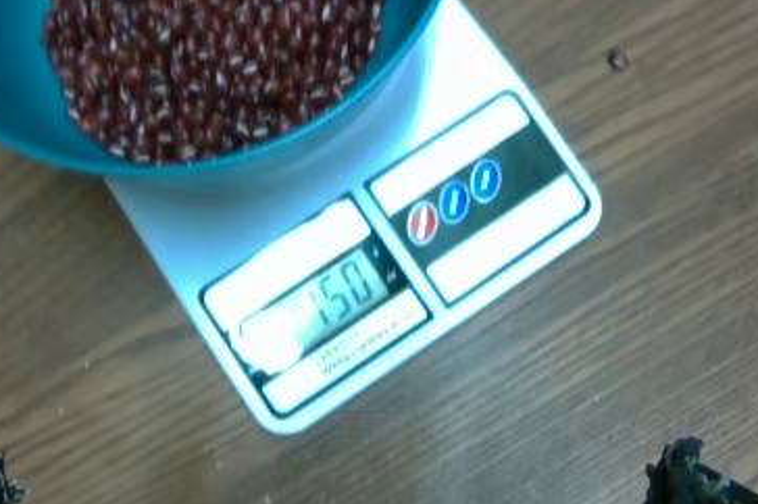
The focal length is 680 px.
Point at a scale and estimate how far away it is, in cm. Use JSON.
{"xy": [327, 261], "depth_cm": 24.8}
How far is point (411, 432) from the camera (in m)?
0.255
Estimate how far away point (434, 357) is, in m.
0.260
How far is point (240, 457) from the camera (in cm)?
25.5
